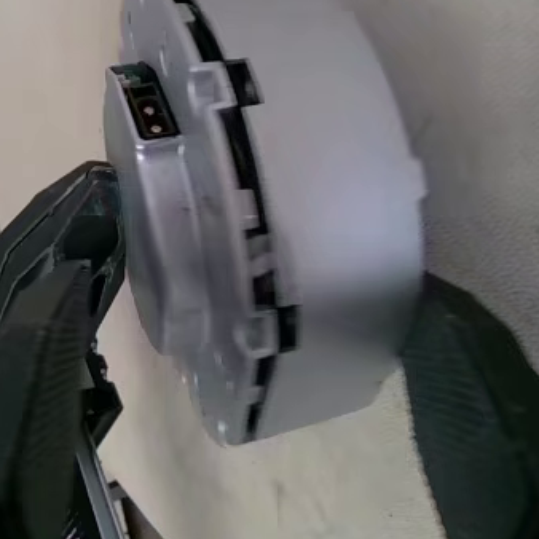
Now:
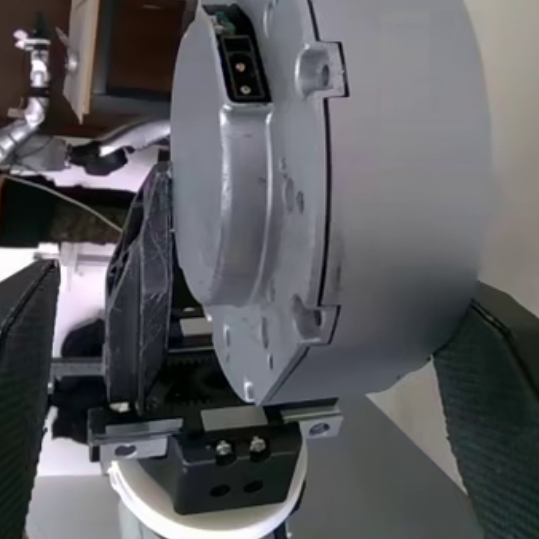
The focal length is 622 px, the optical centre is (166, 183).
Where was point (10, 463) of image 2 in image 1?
on the gripper
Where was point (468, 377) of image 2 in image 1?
on the gripper
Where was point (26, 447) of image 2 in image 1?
on the gripper
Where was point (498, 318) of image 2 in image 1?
on the gripper
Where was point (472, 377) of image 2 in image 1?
on the gripper
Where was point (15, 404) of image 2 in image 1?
on the gripper
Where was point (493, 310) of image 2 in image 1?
on the gripper
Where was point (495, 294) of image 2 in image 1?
on the gripper
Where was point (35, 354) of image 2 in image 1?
on the gripper
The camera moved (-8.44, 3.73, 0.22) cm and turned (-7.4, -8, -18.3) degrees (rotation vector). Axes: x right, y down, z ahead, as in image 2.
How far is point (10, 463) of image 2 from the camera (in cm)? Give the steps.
In image 1: it moves with the camera, so can't triangulate
Depth: about 7.5 cm
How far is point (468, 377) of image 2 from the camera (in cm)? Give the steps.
In image 1: it moves with the camera, so can't triangulate
Depth: about 8.1 cm
